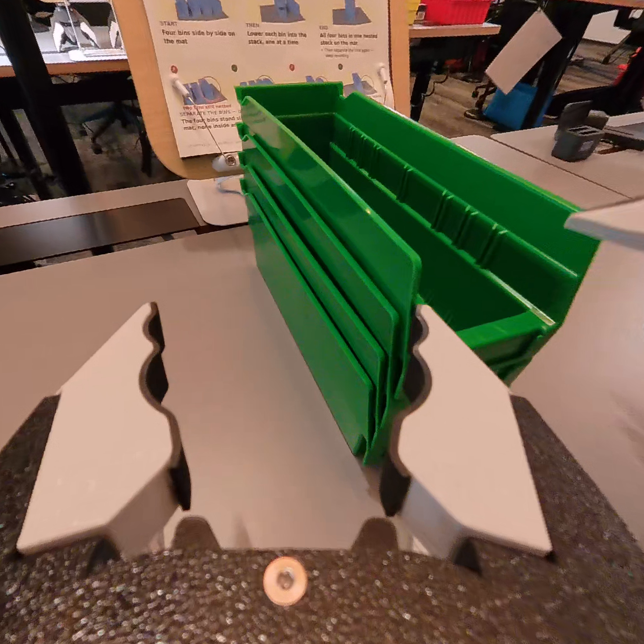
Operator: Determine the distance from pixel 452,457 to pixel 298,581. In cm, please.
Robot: 4.0
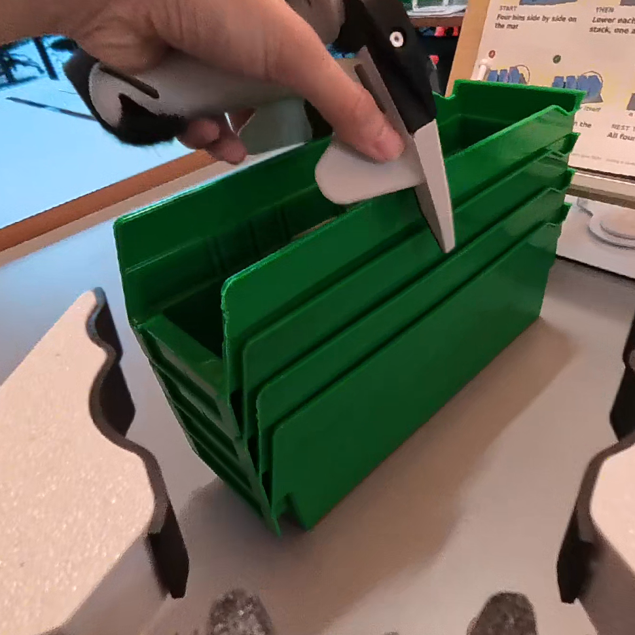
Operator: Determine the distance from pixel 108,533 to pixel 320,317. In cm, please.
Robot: 17.7
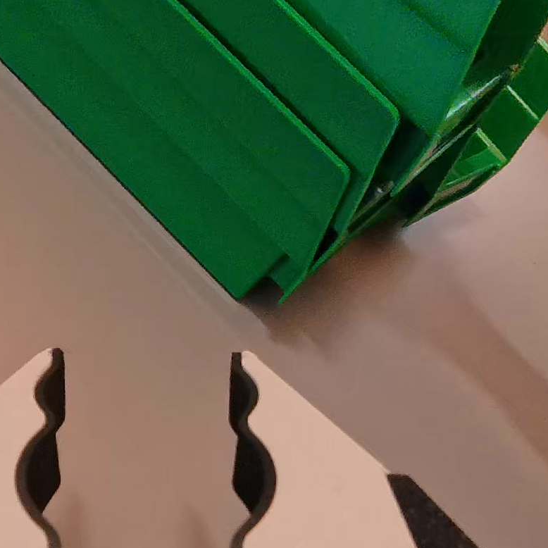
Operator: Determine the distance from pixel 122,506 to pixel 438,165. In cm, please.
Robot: 24.8
